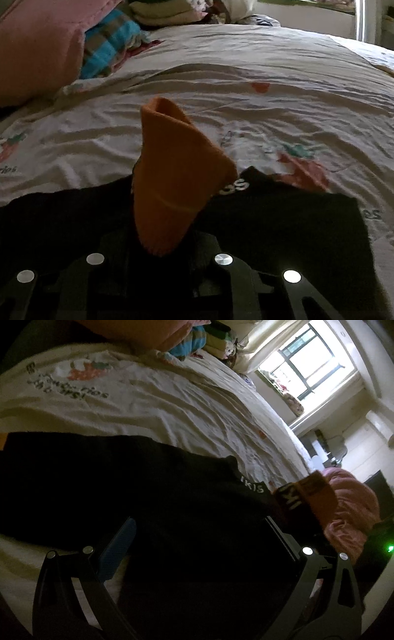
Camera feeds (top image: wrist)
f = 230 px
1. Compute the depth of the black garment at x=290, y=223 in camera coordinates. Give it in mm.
231
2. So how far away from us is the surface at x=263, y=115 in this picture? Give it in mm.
415
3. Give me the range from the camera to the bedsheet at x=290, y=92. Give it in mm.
465
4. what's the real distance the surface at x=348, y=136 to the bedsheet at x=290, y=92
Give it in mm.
173
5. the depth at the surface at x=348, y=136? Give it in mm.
345
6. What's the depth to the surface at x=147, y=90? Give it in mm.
510
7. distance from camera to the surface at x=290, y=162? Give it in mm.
318
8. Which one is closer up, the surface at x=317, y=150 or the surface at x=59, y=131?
surface at x=317, y=150
